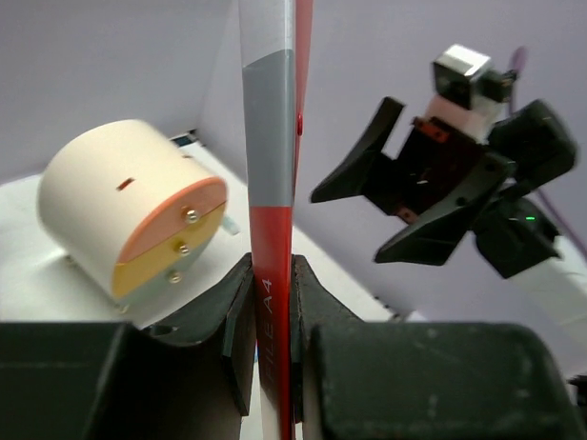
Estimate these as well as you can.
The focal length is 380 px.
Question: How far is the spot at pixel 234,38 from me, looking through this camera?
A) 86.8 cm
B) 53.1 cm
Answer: A)

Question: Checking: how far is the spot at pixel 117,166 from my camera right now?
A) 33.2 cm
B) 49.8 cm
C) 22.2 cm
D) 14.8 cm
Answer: B)

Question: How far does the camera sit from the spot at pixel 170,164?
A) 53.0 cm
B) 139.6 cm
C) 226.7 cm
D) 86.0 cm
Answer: A)

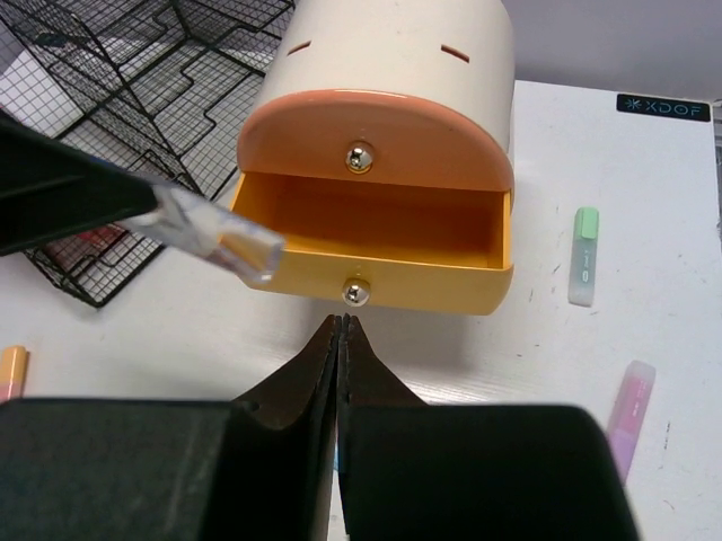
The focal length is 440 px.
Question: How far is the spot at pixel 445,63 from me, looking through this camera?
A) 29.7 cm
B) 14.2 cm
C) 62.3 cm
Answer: A)

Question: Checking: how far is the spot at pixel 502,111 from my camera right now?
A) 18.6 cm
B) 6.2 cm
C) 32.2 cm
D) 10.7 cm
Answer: C)

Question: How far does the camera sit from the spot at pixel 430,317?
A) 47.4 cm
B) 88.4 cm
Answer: A)

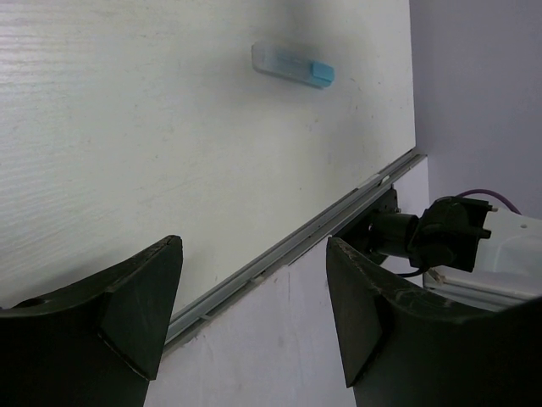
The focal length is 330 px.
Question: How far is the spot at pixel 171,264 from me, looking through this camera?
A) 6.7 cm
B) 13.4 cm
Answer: B)

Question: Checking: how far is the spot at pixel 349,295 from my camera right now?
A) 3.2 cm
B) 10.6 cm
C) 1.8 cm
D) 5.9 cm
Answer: B)

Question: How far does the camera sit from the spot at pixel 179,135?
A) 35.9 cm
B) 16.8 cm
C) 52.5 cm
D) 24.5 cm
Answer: D)

